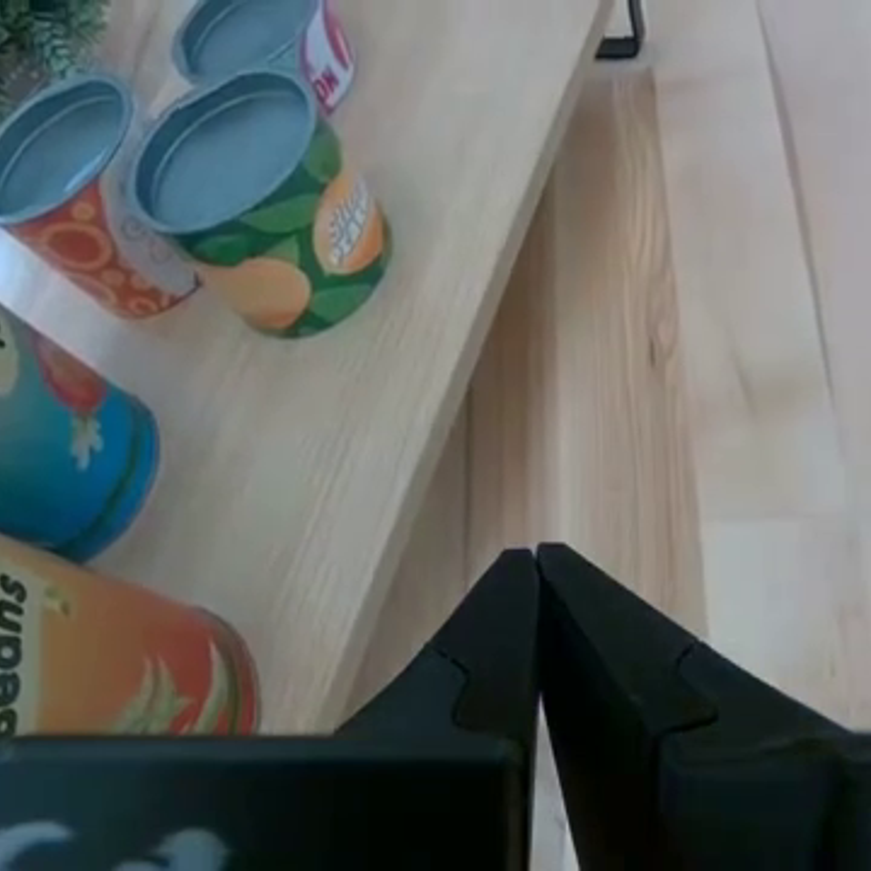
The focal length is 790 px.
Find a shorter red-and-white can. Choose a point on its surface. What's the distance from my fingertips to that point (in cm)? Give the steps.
Where the fingertips would meet: pixel (530, 582), depth: about 11.0 cm
Shorter red-and-white can: pixel (243, 35), depth: about 30.3 cm
Forward = object depth - fingertip depth = 30.3 - 11.0 = 19.3 cm
Right of the fingertips: about -9.3 cm
Down from the fingertips: about -17.8 cm
Total distance = sqrt(forward^2 + right^2 + down^2) = sqrt(19.3^2 + (-9.3)^2 + (-17.8)^2) = 27.9 cm
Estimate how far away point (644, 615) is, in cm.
8.2
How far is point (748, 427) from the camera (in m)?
0.25
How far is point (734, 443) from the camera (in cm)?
24.7
